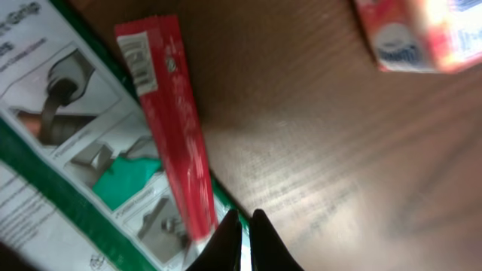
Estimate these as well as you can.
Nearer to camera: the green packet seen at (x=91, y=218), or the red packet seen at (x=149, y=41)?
The red packet
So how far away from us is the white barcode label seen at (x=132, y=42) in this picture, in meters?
0.124 meters
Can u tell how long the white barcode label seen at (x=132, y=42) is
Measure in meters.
0.030 meters
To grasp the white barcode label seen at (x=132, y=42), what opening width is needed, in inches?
0.5 inches
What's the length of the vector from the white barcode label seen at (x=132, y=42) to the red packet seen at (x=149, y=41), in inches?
0.3 inches
